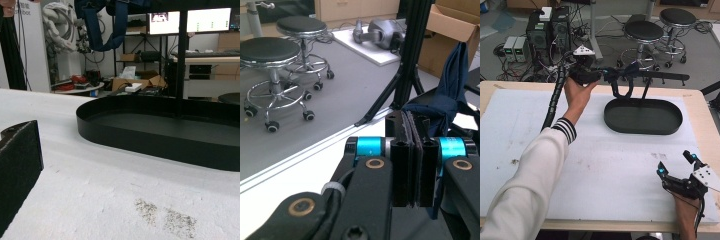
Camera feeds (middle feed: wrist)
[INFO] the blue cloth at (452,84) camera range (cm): 15.4
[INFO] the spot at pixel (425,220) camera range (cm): 27.9
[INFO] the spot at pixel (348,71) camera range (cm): 190.7
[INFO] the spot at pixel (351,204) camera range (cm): 5.5
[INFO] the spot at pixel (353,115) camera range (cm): 144.4
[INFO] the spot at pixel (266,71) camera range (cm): 180.2
